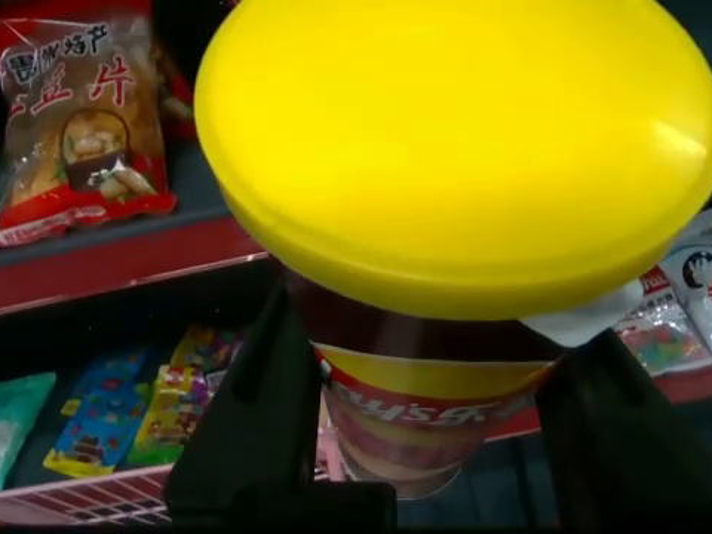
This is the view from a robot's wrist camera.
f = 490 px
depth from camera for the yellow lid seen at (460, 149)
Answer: 5.4 cm
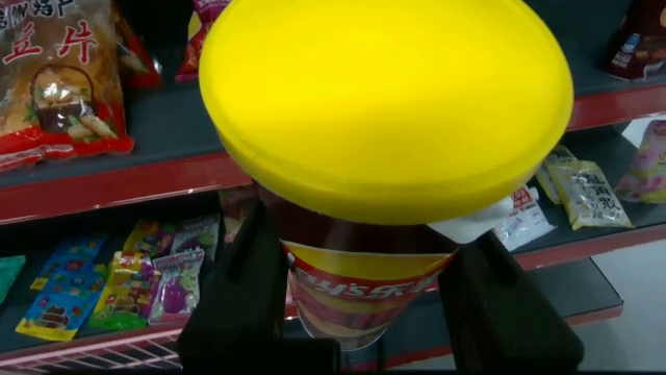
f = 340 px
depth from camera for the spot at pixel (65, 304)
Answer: 70.6 cm
